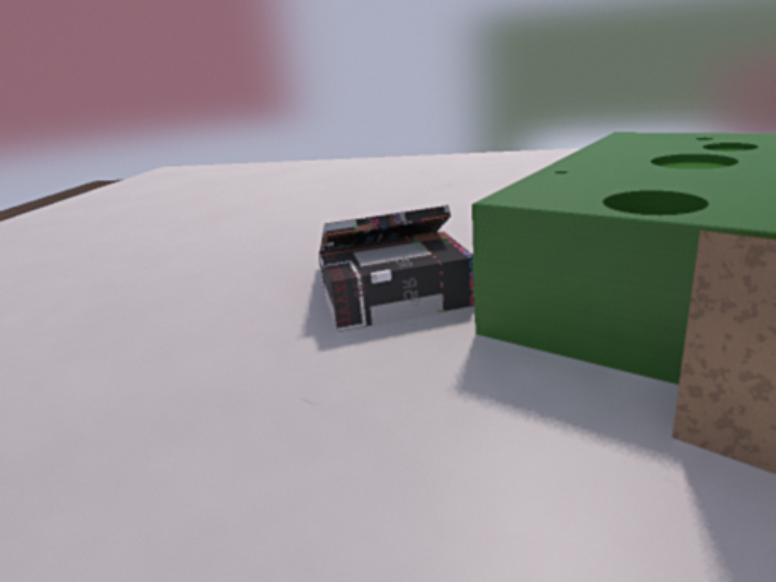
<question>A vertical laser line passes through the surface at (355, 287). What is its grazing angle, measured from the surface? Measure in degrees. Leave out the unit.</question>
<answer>1</answer>
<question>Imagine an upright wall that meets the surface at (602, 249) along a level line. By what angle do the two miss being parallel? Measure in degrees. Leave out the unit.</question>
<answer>0</answer>
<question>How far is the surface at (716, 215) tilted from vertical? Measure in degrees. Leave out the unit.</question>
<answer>89</answer>
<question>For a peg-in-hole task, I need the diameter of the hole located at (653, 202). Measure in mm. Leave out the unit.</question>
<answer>34</answer>
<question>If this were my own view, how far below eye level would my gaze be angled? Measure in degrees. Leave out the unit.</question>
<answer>23</answer>
